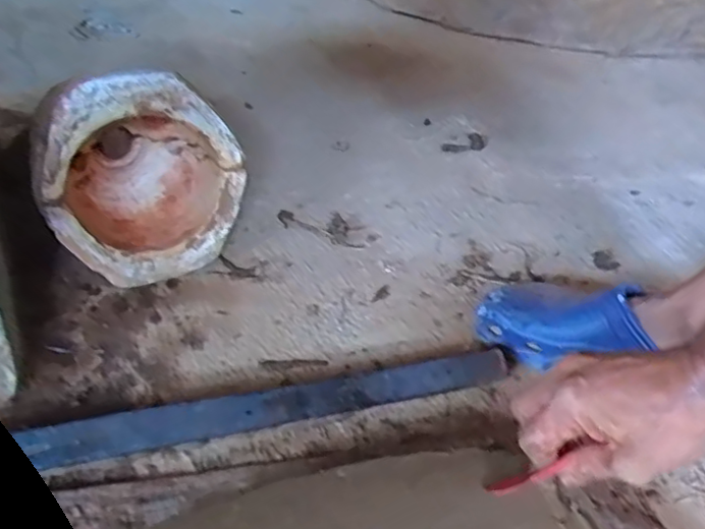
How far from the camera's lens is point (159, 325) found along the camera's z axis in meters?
0.643

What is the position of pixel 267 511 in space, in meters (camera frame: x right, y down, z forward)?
(-0.057, 0.165, 0.434)

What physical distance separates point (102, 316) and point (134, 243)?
9.2cm

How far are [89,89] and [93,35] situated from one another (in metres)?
0.950

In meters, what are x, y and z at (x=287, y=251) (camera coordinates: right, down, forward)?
(-0.076, -0.015, 0.762)

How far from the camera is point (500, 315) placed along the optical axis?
0.633 metres

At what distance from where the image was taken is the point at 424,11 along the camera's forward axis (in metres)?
1.687

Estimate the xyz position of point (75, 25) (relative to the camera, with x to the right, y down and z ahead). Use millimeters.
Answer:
(-602, -520, 1413)

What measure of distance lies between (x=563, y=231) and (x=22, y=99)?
0.851 meters

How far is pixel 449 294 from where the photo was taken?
713mm

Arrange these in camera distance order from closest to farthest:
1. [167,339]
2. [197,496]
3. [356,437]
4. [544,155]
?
[197,496] → [356,437] → [167,339] → [544,155]

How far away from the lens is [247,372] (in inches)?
23.82

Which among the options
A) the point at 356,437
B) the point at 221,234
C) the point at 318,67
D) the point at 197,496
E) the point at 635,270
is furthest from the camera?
the point at 318,67

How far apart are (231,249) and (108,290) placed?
146 mm

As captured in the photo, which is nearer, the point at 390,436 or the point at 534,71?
the point at 390,436

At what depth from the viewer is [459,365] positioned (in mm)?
584

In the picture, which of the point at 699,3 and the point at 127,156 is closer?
the point at 127,156

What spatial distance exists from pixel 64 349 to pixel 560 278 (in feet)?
1.789

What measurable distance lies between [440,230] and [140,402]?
426 mm

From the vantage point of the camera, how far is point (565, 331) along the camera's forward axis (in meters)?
0.607

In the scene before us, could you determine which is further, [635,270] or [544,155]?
[544,155]

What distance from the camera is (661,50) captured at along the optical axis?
153.1 centimetres

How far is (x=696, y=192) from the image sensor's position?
99.1 centimetres
